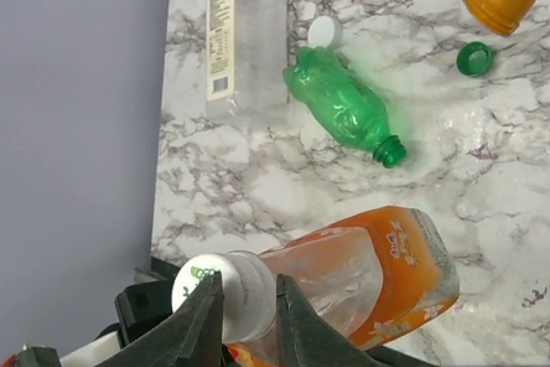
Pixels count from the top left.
| the loose white cap located at (321,32) distance from the green bottle located at (343,110) (centimetres) | 12.6 |
| the green bottle located at (343,110) physical width (centimetres) | 5.7 |
| distant one of the orange bottle located at (368,278), the fitted white cap located at (245,287) | orange bottle |
| greater camera distance (the loose white cap located at (321,32), the green cap located at (476,56)) | loose white cap |
